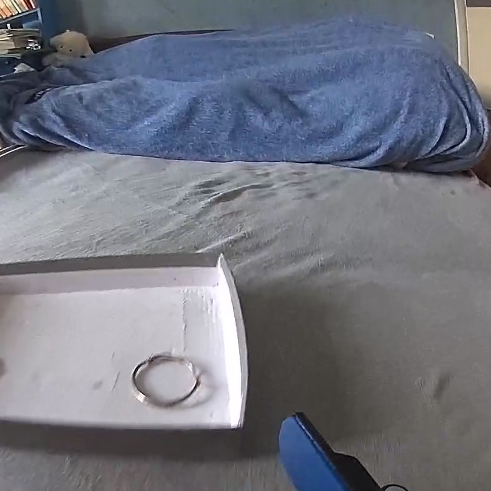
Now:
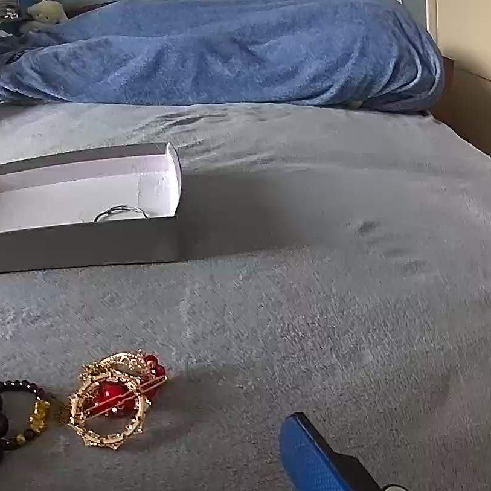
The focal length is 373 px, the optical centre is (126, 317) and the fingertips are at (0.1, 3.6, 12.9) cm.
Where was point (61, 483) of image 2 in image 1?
out of view
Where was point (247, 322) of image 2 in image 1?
out of view
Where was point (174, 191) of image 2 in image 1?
[231, 342]
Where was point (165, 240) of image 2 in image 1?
[225, 439]
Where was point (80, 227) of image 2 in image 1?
[119, 430]
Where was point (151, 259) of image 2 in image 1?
[205, 457]
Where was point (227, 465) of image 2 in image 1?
out of view
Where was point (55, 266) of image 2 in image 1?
[86, 451]
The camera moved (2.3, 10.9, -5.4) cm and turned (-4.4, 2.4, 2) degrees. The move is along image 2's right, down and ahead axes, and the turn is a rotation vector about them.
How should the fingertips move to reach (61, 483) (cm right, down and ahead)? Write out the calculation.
Match in image 1: out of view, so can't triangulate
Depth by eye ≈ 15.5 cm
Right of the camera ≈ -3.0 cm
Down from the camera ≈ 7.5 cm
Offset = (right, down, depth) - fingertips = (-3.0, 7.5, 15.5) - (0.1, 3.6, 12.9) = (-3.1, 3.9, 2.6) cm
Between the fingers? no
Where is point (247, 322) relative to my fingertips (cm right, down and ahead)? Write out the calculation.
Match in image 1: out of view, so can't triangulate
Depth by eye ≈ 21.5 cm
Right of the camera ≈ 7.2 cm
Down from the camera ≈ 0.3 cm
Offset = (right, down, depth) - fingertips = (7.2, 0.3, 21.5) - (0.1, 3.6, 12.9) = (7.1, -3.3, 8.6) cm
Between the fingers? no
